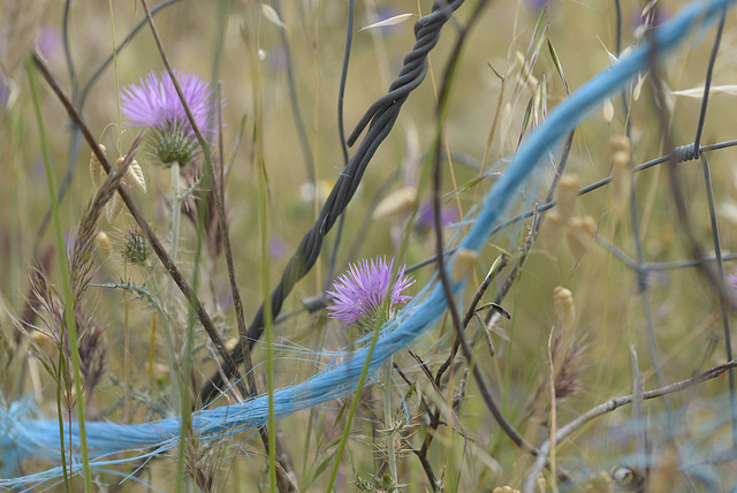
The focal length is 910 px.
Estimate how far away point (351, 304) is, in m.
0.236
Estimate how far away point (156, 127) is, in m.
0.275
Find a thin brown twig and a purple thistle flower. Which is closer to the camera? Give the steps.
Thin brown twig: at (136, 214), depth ≈ 22.9 cm
Purple thistle flower: at (171, 113), depth ≈ 27.6 cm
Comparison: 22.9 < 27.6
Closer: thin brown twig
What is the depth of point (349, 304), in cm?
23.7
